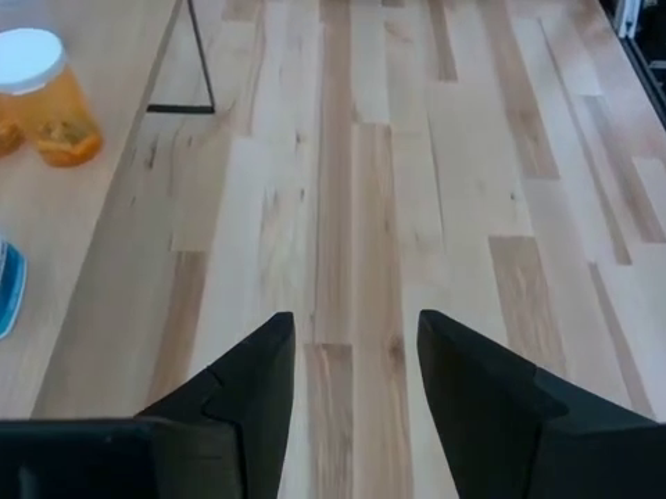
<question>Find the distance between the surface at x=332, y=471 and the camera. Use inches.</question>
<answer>About 12.7 inches.</answer>
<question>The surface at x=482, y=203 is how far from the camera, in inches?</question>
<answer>About 18.2 inches.</answer>
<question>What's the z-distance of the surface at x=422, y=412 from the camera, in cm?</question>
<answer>About 35.0 centimetres.</answer>
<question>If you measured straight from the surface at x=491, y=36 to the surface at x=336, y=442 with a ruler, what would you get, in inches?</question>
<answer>About 22.0 inches.</answer>
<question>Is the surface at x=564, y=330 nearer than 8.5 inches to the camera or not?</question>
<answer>No.</answer>
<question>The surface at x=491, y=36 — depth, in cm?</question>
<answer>About 61.6 centimetres.</answer>
